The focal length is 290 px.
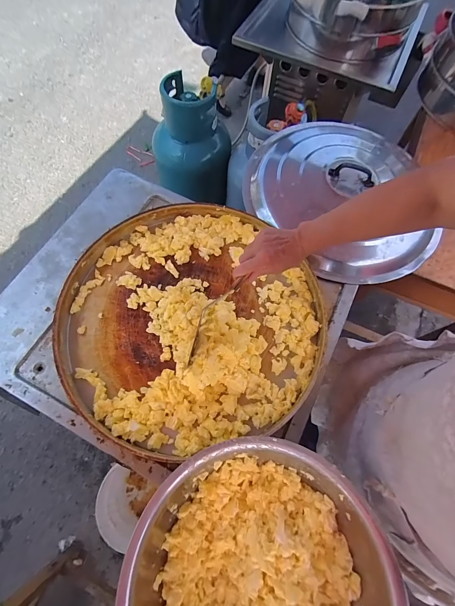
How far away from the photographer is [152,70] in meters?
1.818

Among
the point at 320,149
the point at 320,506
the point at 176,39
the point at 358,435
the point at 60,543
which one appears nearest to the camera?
the point at 320,506

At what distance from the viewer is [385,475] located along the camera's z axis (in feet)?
1.502

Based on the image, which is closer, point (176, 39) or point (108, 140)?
point (108, 140)

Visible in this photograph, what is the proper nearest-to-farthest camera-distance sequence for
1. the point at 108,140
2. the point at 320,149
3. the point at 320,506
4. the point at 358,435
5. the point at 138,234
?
the point at 320,506
the point at 358,435
the point at 138,234
the point at 320,149
the point at 108,140

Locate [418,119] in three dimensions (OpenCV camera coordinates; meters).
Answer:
(0.844, -0.812, 1.301)

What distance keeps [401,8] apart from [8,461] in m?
2.125

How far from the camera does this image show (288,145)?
3.118ft

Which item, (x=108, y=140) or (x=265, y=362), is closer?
(x=265, y=362)

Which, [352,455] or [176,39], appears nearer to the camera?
[352,455]

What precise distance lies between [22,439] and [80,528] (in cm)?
41.0

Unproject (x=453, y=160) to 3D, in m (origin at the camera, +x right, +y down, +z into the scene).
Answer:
(0.255, -0.160, 0.332)

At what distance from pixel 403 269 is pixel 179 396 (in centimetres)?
63.6

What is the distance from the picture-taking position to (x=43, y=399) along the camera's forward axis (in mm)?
606

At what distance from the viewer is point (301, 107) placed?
1041 millimetres

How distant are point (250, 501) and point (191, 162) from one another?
1.060 meters

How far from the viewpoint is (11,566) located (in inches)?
40.06

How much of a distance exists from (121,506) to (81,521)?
16.0 centimetres

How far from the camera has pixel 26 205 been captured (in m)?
1.523

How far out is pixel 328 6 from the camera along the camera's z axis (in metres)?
0.962

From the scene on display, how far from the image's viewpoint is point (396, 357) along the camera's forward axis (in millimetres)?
611

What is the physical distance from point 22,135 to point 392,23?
185.9 cm

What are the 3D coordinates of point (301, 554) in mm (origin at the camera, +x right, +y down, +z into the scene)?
(115, 393, 459)
